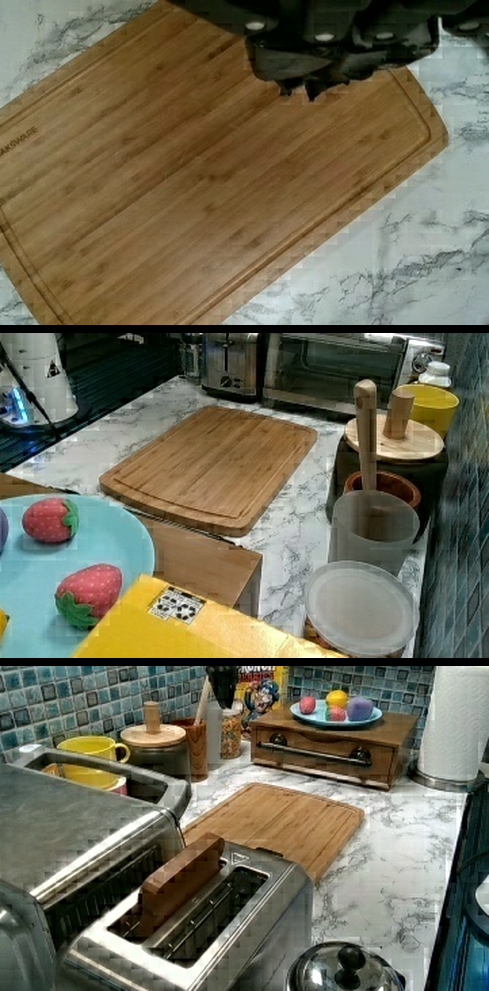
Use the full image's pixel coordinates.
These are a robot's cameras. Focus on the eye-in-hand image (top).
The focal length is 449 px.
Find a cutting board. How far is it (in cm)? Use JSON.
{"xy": [197, 190], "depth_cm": 42.5}
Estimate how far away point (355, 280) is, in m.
0.415
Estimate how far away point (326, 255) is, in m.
0.421
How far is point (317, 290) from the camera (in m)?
0.414
